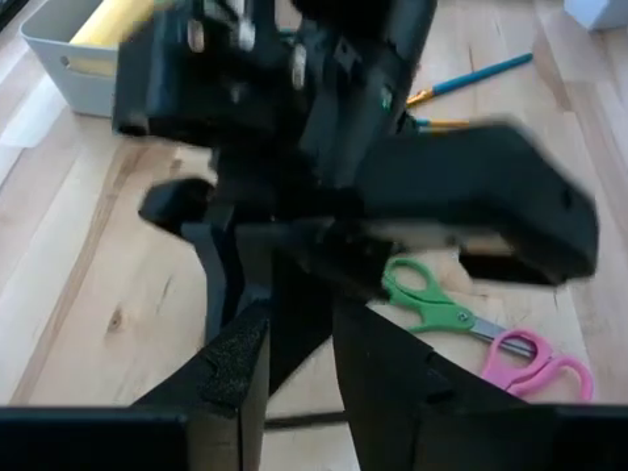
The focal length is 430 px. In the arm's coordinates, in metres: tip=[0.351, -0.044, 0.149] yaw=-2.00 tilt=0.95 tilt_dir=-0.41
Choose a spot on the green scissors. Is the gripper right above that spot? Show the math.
Green scissors: at (449, 317)
Spot straight below the gripper: (292, 436)
Offset right in the image ≈ 0.105 m
Offset up in the image ≈ 0.069 m
Image right, in the arm's axes = (cos(yaw), sin(yaw)) = (cos(-2.00), sin(-2.00)) = (-0.416, -0.909)
Image up, in the arm's axes = (-sin(yaw), cos(yaw)) = (0.909, -0.416)
Move = offset right × image right + offset up × image up = 0.105 × (-0.416, -0.909) + 0.069 × (0.909, -0.416) = (0.019, -0.124) m
Target = tip + move = (0.351, -0.044) + (0.019, -0.124) = (0.370, -0.168) m
Distance to move = √(0.019² + (-0.124)²) = 0.125 m
Lined up (within 0.02 m)? 0.125 ≥ 0.02, so no
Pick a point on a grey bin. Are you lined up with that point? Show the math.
Grey bin: at (55, 21)
Spot straight below the gripper: (292, 436)
Offset right in the image ≈ -0.204 m
Offset up in the image ≈ 0.342 m
Image right, in the arm's axes = (cos(yaw), sin(yaw)) = (cos(-2.00), sin(-2.00)) = (-0.416, -0.909)
Image up, in the arm's axes = (-sin(yaw), cos(yaw)) = (0.909, -0.416)
Move = offset right × image right + offset up × image up = -0.204 × (-0.416, -0.909) + 0.342 × (0.909, -0.416) = (0.396, 0.043) m
Target = tip + move = (0.351, -0.044) + (0.396, 0.043) = (0.747, -0.001) m
Distance to move = √(0.396² + 0.043²) = 0.398 m
Lined up (within 0.02 m)? 0.398 ≥ 0.02, so no
